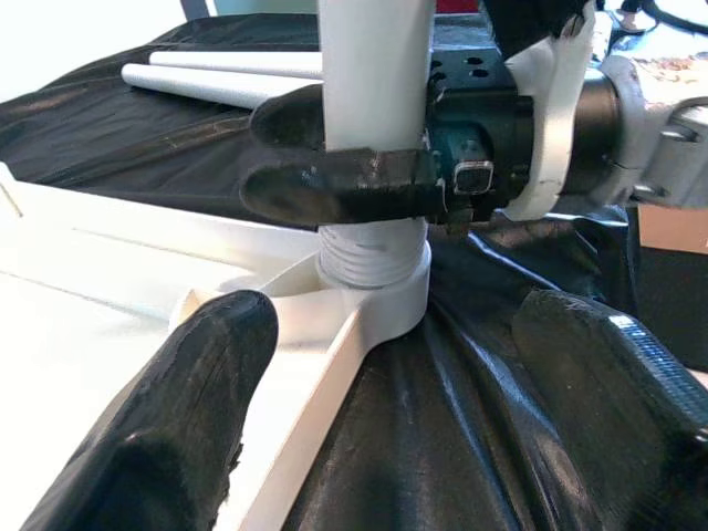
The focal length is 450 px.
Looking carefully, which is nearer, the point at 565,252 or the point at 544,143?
the point at 544,143

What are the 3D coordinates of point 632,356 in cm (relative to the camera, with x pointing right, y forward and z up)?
(4.1, 6.7, -1.3)

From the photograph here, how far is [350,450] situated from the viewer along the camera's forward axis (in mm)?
172

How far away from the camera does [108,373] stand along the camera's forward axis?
0.721ft

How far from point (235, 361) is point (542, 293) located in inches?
2.47

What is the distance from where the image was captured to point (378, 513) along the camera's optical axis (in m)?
0.154

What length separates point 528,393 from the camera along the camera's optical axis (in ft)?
0.583

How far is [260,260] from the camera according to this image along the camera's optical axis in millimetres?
242

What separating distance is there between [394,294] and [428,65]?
0.299ft

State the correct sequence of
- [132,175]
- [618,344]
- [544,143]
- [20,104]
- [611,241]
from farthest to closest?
1. [20,104]
2. [132,175]
3. [611,241]
4. [544,143]
5. [618,344]

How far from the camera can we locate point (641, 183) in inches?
6.49

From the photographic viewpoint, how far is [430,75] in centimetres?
15.1

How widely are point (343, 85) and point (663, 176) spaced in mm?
118

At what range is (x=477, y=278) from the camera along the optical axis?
0.760 ft

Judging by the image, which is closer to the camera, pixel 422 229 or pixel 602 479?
pixel 602 479

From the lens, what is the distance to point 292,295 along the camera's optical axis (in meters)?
0.202

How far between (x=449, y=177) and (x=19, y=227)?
0.324 m

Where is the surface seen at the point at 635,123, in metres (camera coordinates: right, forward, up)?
(0.091, 0.146, 0.048)

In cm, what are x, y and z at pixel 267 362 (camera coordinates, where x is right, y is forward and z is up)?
(-2.0, 9.7, -2.0)

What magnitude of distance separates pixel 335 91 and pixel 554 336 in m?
0.102

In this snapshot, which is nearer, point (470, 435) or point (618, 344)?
point (618, 344)

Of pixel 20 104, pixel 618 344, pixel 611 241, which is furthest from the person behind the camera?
pixel 20 104

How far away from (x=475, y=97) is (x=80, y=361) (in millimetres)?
228
